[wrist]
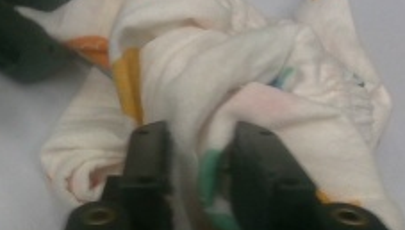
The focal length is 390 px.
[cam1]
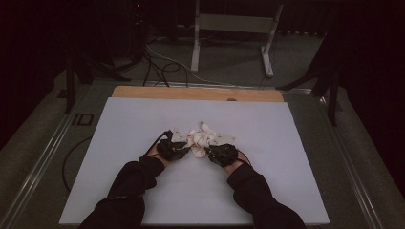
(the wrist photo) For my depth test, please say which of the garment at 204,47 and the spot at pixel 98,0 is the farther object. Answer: the spot at pixel 98,0
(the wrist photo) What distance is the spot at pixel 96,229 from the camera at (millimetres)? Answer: approx. 61 millimetres
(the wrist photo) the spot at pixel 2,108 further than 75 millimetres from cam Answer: yes
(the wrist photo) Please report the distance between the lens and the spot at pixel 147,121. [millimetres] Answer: approx. 96 millimetres
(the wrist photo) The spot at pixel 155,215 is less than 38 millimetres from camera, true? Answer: no
